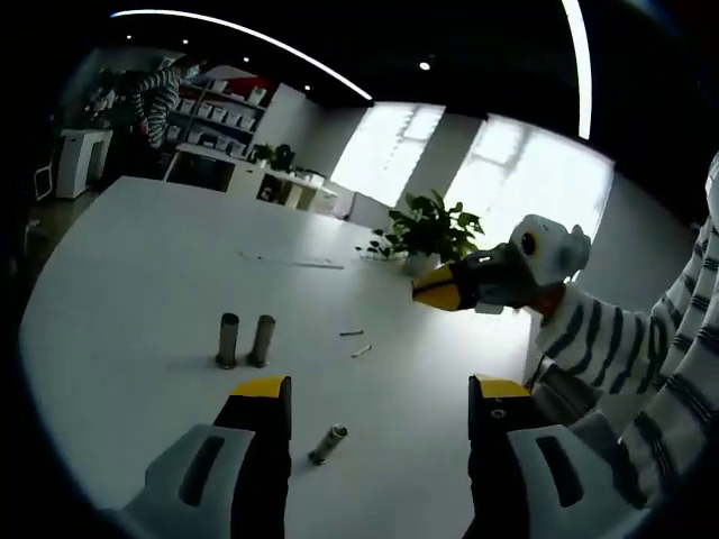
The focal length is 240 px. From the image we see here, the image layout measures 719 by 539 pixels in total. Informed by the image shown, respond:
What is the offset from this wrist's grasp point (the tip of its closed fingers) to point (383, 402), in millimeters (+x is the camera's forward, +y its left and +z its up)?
(168, -7, -109)

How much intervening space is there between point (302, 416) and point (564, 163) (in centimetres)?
296.2

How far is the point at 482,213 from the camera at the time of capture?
2.43 metres

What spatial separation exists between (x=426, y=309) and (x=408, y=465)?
0.51m

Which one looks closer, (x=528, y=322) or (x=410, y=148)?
(x=528, y=322)

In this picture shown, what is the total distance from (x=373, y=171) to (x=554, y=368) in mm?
3519

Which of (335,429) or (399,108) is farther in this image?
(399,108)

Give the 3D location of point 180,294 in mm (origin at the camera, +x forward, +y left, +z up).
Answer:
(258, 281, -28)

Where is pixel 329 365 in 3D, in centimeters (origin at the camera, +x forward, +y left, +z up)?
(30.6, 6.2, -12.3)

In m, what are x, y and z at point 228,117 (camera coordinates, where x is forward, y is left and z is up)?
(3.129, 2.777, 2.991)

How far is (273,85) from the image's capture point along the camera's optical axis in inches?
136.64

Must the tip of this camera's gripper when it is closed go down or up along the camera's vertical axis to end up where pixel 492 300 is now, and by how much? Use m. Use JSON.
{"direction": "up", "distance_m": 0.032}

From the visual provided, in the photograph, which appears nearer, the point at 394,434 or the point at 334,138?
the point at 394,434

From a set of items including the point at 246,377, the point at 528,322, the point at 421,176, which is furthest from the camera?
the point at 421,176

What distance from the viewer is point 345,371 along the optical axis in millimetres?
309

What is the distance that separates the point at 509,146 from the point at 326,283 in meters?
2.81

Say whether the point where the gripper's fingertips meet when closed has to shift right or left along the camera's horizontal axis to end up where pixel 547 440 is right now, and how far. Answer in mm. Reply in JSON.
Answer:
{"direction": "right", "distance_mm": 53}

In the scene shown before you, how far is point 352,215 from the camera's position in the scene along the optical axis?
1.74m

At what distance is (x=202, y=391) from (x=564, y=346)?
0.40 m

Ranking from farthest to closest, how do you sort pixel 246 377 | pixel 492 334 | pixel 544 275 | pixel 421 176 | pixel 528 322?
pixel 421 176, pixel 528 322, pixel 492 334, pixel 246 377, pixel 544 275

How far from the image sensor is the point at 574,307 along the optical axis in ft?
0.68

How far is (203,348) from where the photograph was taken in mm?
215

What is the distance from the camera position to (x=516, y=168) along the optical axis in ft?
7.06

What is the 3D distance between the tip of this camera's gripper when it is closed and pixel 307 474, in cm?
14.1

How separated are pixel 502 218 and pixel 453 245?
182.6cm

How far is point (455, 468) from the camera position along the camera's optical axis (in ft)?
0.69

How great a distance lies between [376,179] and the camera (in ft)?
11.50
